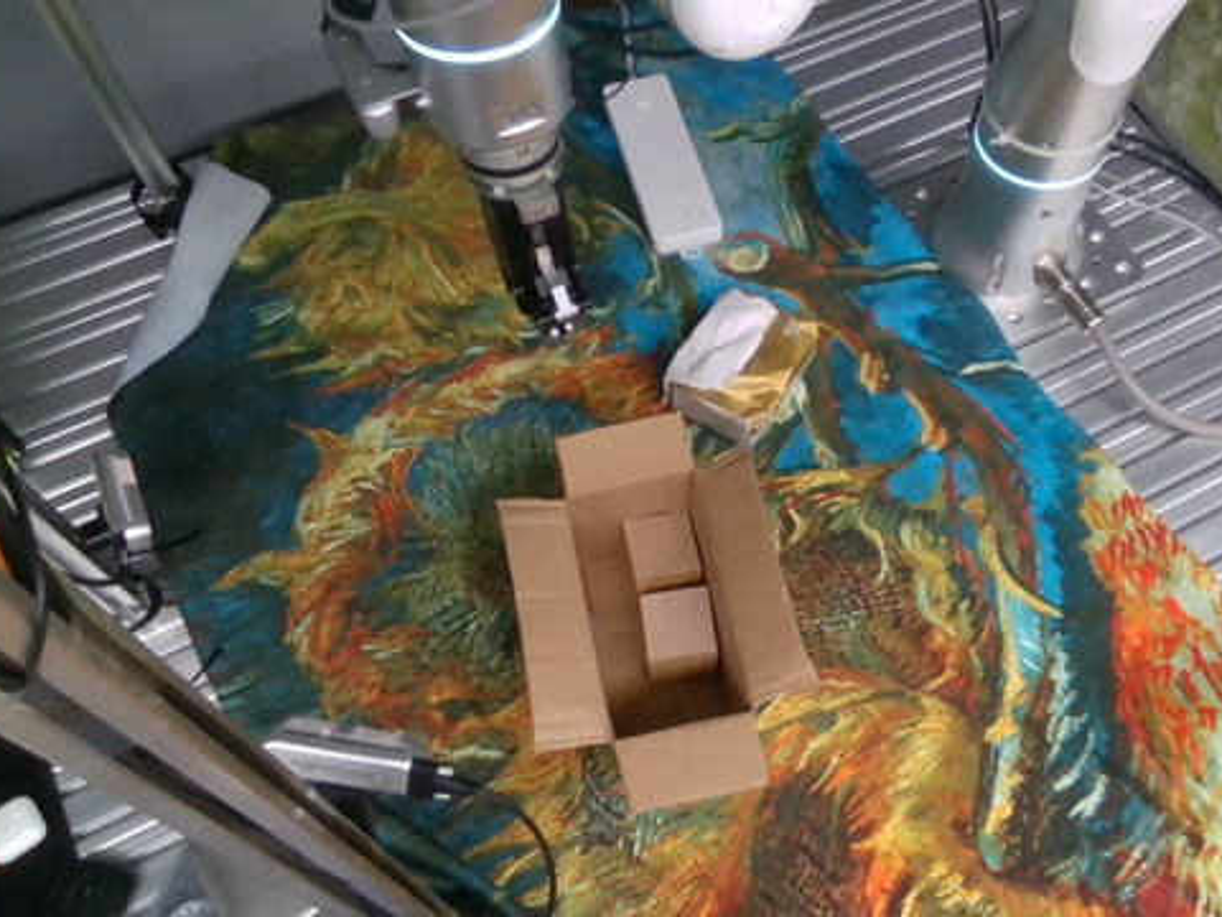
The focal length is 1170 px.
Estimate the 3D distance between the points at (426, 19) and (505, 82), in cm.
5.9
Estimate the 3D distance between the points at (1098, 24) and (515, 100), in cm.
46.0
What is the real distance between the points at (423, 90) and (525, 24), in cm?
8.7
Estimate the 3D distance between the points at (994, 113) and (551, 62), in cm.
48.0
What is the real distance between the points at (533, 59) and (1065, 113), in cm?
49.8
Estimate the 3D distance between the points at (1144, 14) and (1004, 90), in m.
0.147
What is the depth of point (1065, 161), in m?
1.050
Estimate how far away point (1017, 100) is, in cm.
101.5
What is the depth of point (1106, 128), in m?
1.031
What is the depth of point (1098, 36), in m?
0.910
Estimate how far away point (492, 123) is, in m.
0.732
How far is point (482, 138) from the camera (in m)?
0.742
